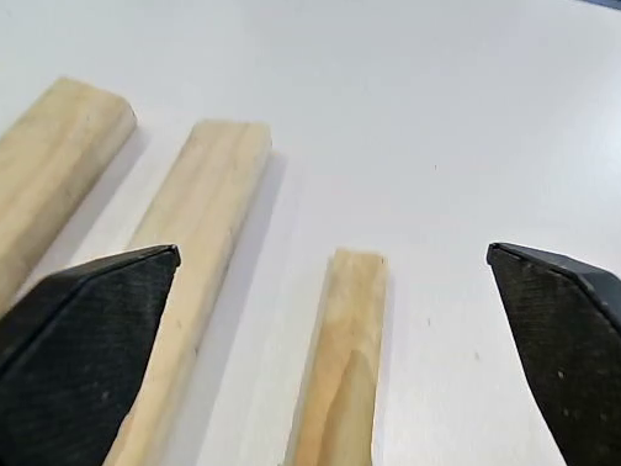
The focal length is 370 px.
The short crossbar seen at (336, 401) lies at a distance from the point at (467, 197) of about 141 mm.
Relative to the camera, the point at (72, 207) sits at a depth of 174 mm.
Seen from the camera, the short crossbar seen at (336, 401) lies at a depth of 128 mm.
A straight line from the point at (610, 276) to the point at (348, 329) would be 93 mm long.
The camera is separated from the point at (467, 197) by 213 mm.
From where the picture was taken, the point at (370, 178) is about 214 mm away.
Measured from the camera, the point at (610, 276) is 66 mm away.
